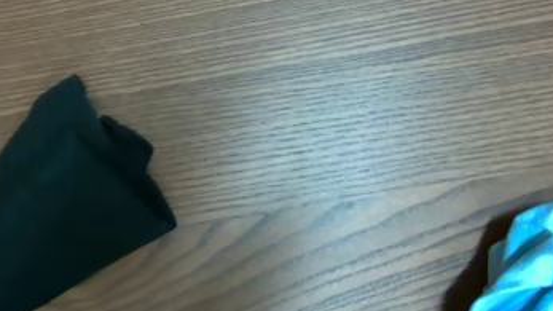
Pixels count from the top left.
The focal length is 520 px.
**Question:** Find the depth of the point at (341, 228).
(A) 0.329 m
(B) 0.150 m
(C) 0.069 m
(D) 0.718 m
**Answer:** (A)

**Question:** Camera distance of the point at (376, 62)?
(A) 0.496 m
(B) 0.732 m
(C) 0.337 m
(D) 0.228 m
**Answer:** (C)

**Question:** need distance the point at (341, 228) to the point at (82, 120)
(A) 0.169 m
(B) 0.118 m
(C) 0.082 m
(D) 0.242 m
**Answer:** (A)

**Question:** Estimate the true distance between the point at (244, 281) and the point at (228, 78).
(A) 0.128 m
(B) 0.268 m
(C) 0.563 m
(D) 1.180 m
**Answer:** (A)

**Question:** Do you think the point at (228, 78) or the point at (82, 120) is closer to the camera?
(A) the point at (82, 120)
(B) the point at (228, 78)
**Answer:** (A)

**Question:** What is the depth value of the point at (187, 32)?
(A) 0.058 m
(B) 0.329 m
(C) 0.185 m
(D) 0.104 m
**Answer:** (B)

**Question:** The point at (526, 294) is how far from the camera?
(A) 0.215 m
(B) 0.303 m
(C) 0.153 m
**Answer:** (B)

